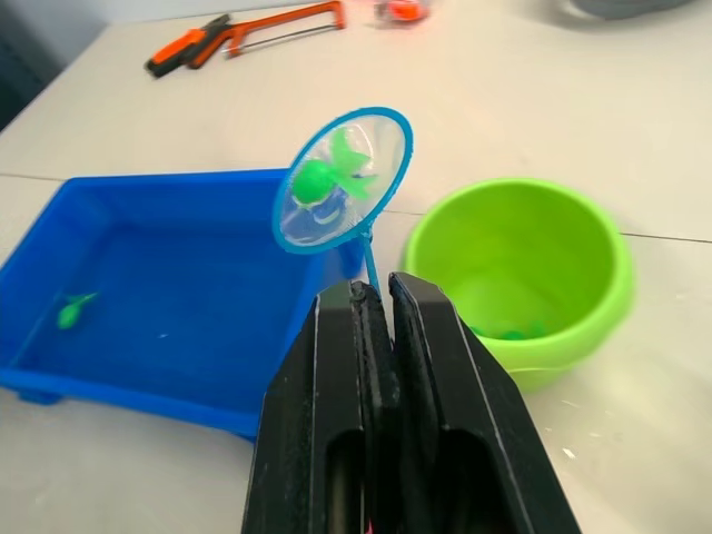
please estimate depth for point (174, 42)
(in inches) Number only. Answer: 23.9
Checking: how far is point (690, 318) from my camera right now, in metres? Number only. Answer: 0.255
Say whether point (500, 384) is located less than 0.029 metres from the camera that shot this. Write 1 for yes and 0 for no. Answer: 0
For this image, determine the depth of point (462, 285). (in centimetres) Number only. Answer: 29.0
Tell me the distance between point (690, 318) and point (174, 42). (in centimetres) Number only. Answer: 67.2
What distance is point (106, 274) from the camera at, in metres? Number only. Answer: 0.401
